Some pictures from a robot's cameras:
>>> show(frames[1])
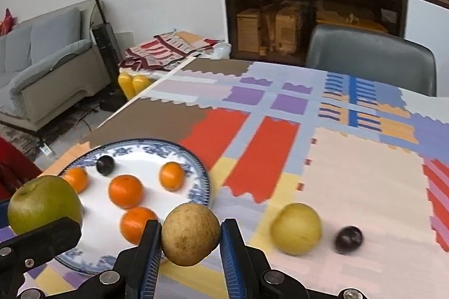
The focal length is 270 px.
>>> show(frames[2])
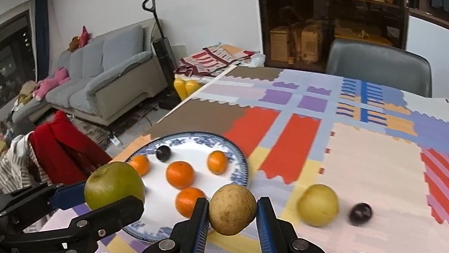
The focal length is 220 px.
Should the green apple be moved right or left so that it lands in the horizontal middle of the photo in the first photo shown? right
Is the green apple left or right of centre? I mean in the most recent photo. left
